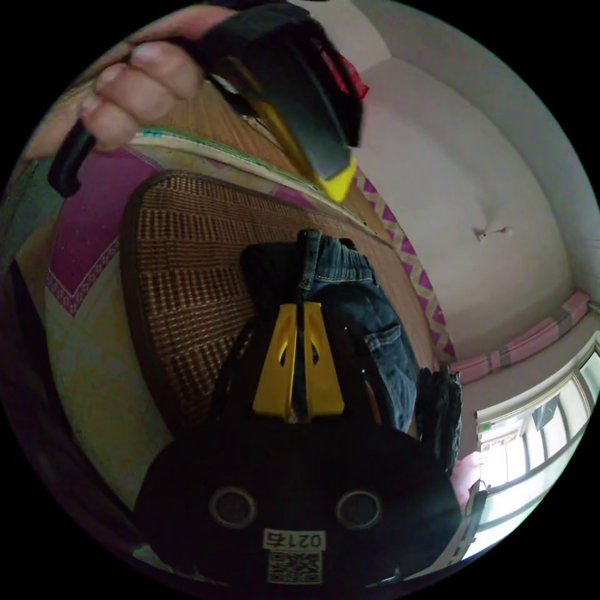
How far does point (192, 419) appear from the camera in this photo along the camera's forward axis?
0.14m

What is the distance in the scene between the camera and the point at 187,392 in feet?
0.50
